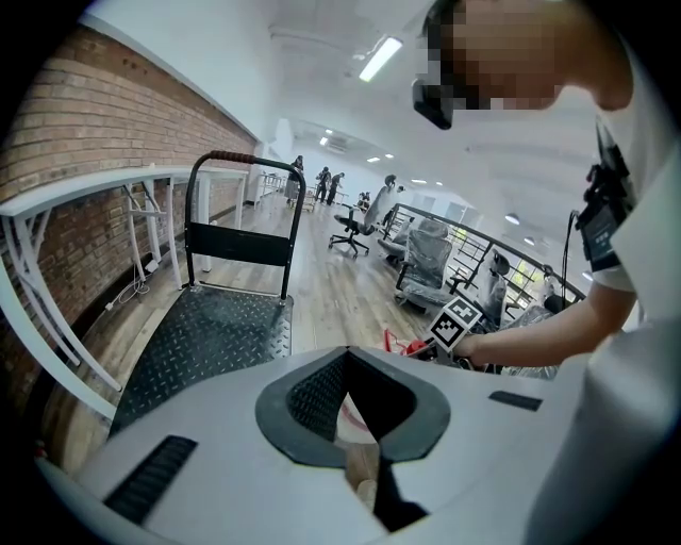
the spot at pixel x=476, y=165 to the spot at pixel x=296, y=285 depth separation (feet) = 6.0
the spot at pixel x=281, y=323 or the spot at pixel x=302, y=246 nearer camera = spot at pixel x=281, y=323
distance camera to the spot at pixel x=354, y=166 (feet) = 14.5
straight-line distance the spot at pixel x=354, y=166 to the spot at pixel x=302, y=246 (feet) = 12.7
